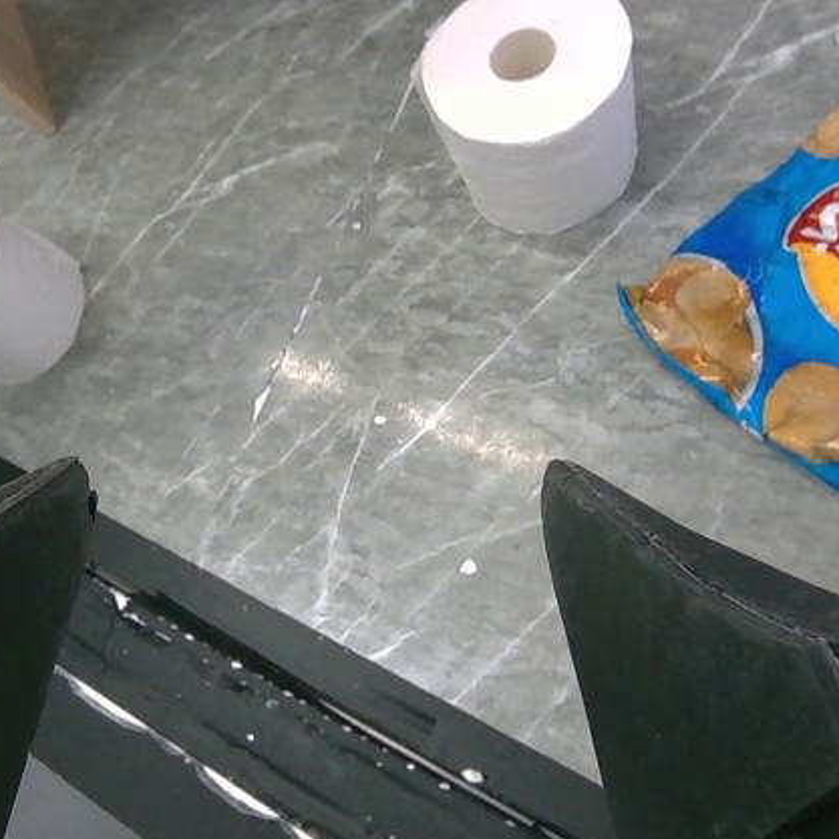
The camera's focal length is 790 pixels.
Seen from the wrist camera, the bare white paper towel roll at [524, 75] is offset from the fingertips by 10cm to the right.
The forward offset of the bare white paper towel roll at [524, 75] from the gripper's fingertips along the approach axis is 33cm.
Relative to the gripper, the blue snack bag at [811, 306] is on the right.
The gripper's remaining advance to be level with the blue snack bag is 21cm.
